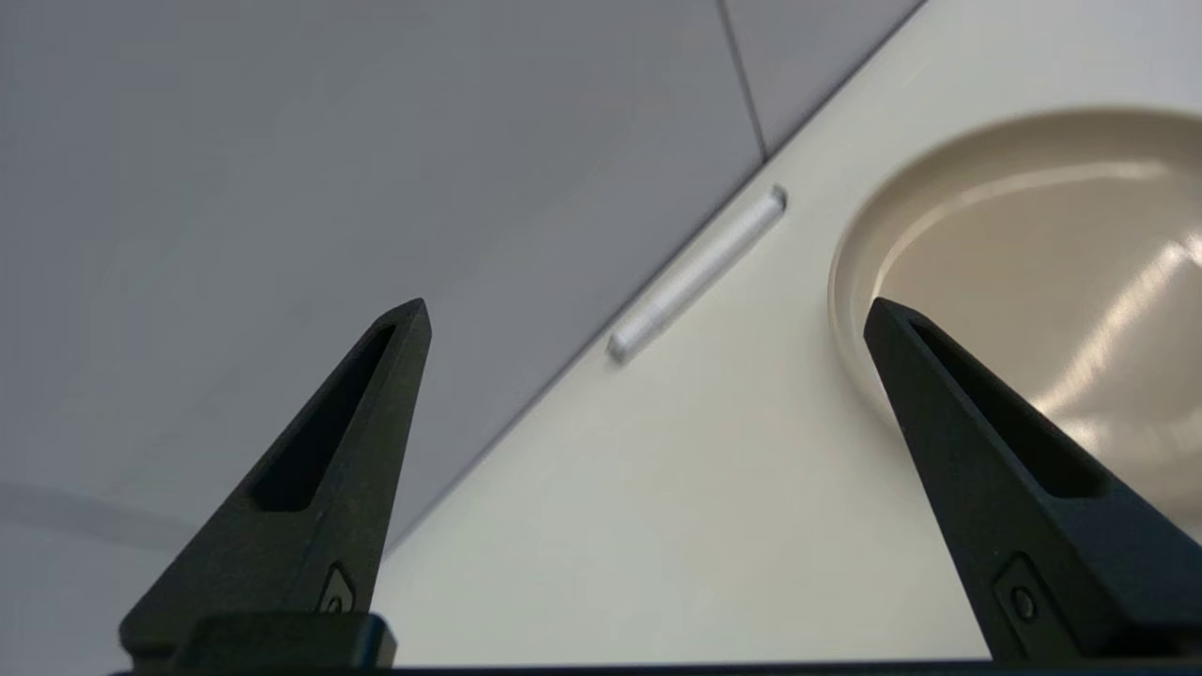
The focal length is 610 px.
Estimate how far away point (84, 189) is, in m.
0.227
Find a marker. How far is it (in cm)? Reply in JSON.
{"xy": [640, 327], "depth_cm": 40.7}
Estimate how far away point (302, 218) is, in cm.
27.8
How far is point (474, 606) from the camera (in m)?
0.375
